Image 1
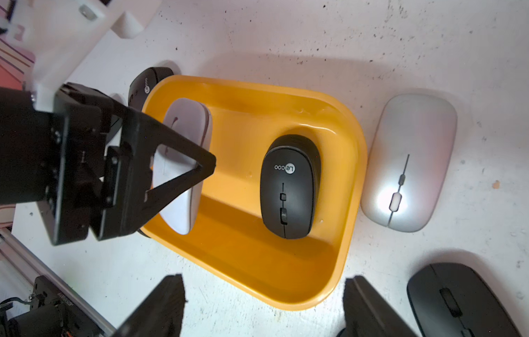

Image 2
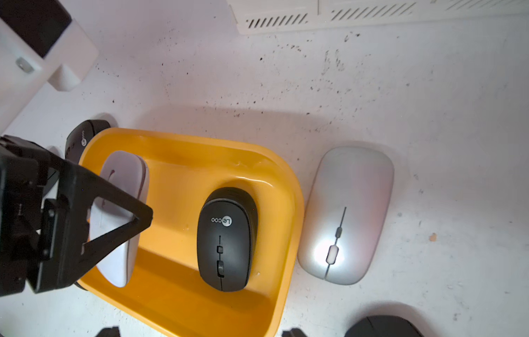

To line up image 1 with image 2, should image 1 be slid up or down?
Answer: Down
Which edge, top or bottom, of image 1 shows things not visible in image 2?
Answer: Bottom
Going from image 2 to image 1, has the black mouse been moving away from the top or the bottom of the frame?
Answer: The bottom
